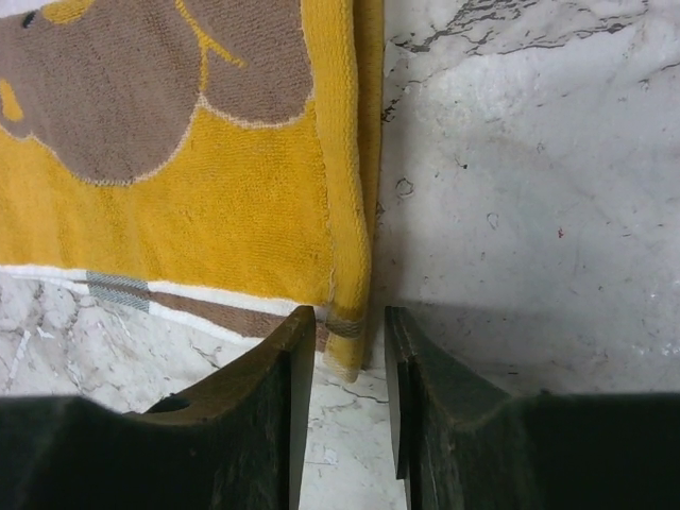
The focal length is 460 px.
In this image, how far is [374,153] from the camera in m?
0.139

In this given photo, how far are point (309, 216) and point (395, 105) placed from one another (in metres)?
0.045

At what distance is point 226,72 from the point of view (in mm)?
155

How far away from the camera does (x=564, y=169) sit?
4.50 inches

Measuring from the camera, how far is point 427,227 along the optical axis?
0.139 m

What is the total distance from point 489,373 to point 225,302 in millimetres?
105

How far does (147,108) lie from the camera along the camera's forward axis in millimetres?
182

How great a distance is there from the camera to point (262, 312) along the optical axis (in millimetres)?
178

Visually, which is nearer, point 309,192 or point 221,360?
point 309,192

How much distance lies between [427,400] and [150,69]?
15.9 cm

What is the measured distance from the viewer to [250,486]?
0.065m

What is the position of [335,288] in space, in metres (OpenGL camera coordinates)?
(-0.001, -0.011, -0.152)

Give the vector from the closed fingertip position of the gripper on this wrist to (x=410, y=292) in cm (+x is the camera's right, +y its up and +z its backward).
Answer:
(1.9, 0.7, 0.2)

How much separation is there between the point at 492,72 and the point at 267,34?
6.8 centimetres

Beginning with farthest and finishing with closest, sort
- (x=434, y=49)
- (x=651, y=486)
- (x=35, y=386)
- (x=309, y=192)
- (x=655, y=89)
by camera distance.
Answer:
(x=35, y=386)
(x=309, y=192)
(x=434, y=49)
(x=655, y=89)
(x=651, y=486)

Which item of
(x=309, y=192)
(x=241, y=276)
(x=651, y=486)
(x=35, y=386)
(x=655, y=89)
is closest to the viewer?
(x=651, y=486)

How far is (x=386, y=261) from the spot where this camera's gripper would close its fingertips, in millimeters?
21

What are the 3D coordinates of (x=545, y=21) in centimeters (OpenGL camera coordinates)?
(5.0, 5.7, -10.9)

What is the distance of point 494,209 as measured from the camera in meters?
0.127

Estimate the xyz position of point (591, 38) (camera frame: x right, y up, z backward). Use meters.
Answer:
(0.059, 0.051, -0.104)

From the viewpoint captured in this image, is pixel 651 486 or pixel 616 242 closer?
pixel 651 486

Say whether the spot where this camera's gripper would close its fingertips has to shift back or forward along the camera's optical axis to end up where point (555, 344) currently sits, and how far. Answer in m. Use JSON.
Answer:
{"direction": "back", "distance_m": 0.023}

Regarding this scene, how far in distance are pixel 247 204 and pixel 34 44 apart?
12.3 centimetres

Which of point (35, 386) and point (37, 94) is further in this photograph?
point (35, 386)

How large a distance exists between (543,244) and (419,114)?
0.051m

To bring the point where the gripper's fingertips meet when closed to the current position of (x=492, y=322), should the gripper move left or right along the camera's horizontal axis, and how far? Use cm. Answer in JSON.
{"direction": "right", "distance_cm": 4.2}

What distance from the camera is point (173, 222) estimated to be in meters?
0.189
